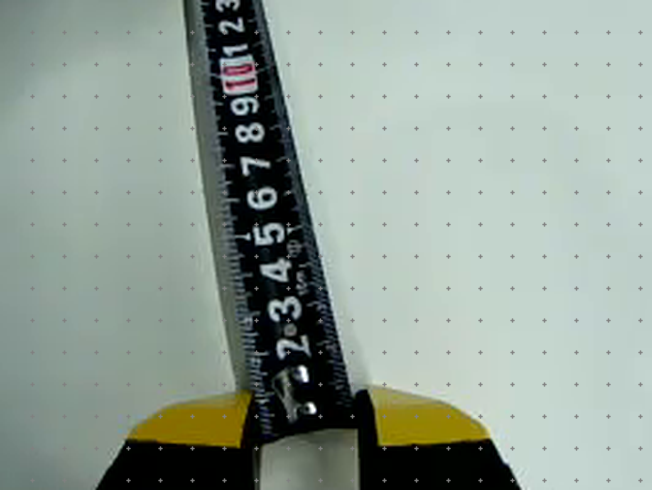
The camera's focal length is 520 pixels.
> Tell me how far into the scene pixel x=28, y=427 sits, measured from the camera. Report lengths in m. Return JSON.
{"result_m": 0.13}
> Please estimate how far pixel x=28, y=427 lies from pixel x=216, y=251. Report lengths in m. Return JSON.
{"result_m": 0.08}
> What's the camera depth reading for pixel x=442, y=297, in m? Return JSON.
{"result_m": 0.14}
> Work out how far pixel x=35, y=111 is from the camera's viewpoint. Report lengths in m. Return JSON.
{"result_m": 0.15}
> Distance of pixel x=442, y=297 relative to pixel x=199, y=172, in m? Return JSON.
{"result_m": 0.08}
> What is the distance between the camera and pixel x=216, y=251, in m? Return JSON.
{"result_m": 0.14}
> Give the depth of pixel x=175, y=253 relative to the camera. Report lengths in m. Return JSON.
{"result_m": 0.14}
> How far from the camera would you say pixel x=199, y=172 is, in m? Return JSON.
{"result_m": 0.15}
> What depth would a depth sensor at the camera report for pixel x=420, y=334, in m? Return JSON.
{"result_m": 0.14}
